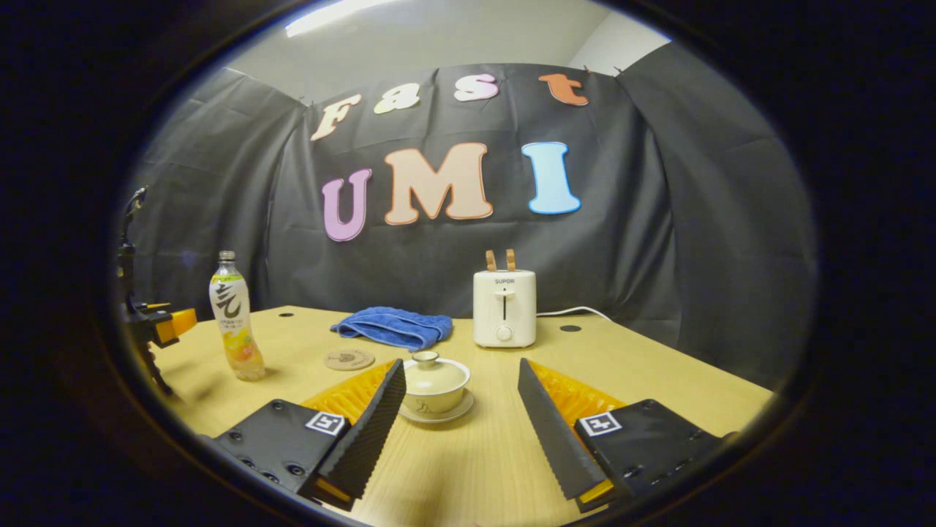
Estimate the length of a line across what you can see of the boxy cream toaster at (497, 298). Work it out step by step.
Physical size ~ 12.3 cm
Edges: (473, 298), (536, 298)
Size in the image = 536 - 473 = 63 px
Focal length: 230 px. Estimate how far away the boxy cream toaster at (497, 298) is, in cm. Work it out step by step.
Distance from the camera = focal length * physical size / size in the image = 230 * 12.3 / 63 = 44.9 cm
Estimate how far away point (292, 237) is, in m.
0.822
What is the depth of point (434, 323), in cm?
53.6
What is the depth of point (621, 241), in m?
0.615
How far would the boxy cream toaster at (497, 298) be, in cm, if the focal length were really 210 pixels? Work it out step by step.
Distance from the camera = focal length * physical size / size in the image = 210 * 12.3 / 63 = 41.0 cm
